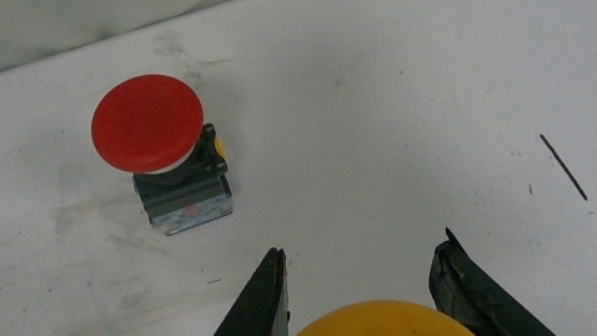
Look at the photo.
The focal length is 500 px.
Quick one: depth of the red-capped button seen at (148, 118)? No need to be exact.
17 cm
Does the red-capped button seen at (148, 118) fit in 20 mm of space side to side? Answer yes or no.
No
